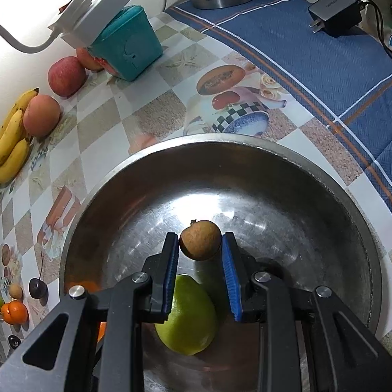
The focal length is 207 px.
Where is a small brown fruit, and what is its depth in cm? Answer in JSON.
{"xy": [200, 239], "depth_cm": 11.5}
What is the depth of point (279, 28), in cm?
19.9
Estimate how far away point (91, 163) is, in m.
0.210
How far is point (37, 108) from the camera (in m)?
0.237
